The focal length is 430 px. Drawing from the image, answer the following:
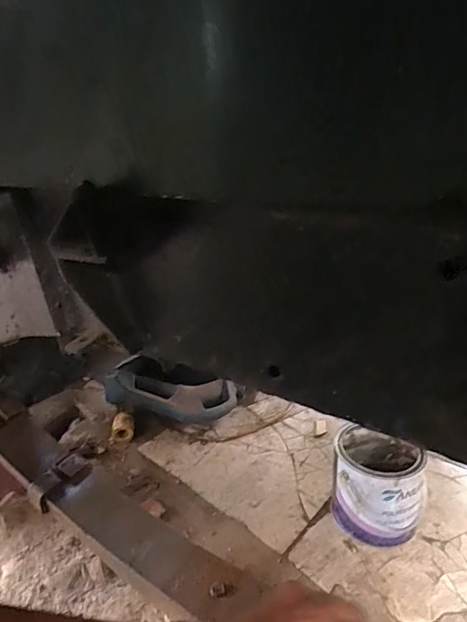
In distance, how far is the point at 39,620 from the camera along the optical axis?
0.29 m

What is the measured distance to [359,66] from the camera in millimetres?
380

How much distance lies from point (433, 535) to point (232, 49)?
77.8 cm

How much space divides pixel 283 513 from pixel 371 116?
26.20 inches

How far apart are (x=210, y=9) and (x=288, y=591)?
0.38m

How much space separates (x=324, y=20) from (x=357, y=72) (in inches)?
3.13

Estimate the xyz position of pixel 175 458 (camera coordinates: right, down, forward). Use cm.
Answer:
(-12.3, 31.4, 91.4)

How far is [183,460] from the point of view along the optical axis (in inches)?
35.59

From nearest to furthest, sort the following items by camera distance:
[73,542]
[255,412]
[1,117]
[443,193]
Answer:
[1,117], [443,193], [73,542], [255,412]

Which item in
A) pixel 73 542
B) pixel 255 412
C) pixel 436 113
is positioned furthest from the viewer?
pixel 255 412

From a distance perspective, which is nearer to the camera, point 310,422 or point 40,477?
point 40,477

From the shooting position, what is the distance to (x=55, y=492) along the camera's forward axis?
52.8cm

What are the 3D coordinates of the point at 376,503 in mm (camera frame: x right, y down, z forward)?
(224, 303, 673)

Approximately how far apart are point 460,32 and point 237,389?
2.876 feet

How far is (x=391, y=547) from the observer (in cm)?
70.7

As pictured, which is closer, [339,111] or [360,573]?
[339,111]

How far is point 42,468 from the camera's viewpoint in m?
0.56

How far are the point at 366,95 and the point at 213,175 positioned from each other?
17.4cm

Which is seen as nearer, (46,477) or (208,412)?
(46,477)

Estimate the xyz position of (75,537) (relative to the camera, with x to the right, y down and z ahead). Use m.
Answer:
(-0.268, 0.384, 0.727)

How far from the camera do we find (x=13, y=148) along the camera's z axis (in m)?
0.26

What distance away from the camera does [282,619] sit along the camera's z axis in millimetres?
300

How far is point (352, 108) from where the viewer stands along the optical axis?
423 mm
